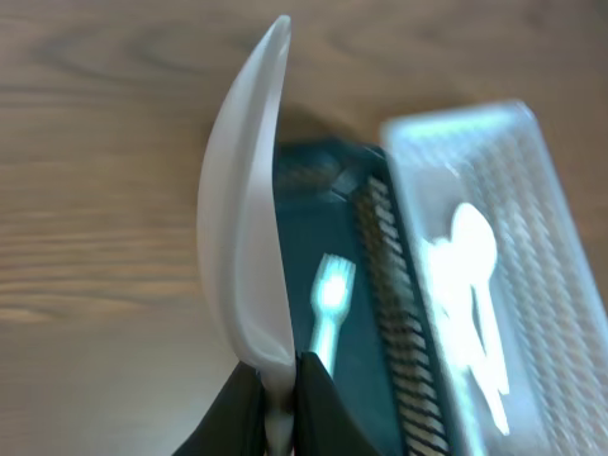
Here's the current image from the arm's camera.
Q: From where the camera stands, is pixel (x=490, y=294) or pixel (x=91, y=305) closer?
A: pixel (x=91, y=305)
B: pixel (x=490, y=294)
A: A: pixel (x=91, y=305)
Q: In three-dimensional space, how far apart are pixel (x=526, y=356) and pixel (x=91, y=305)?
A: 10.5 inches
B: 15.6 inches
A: B: 15.6 inches
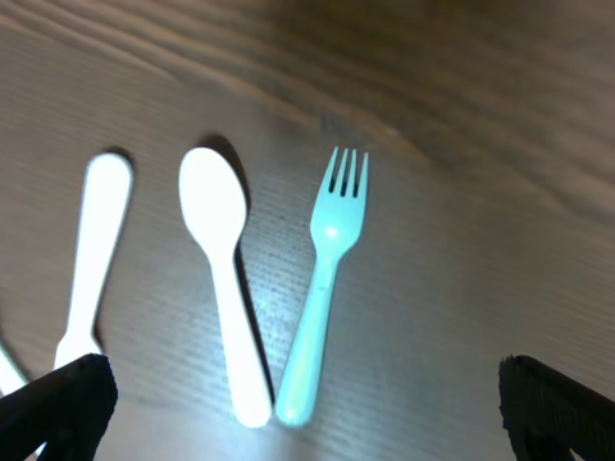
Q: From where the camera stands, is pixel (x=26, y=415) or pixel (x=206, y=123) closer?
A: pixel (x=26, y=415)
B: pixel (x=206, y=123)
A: A: pixel (x=26, y=415)
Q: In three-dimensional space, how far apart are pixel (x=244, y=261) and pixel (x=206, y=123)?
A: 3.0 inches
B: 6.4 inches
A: A: 3.0 inches
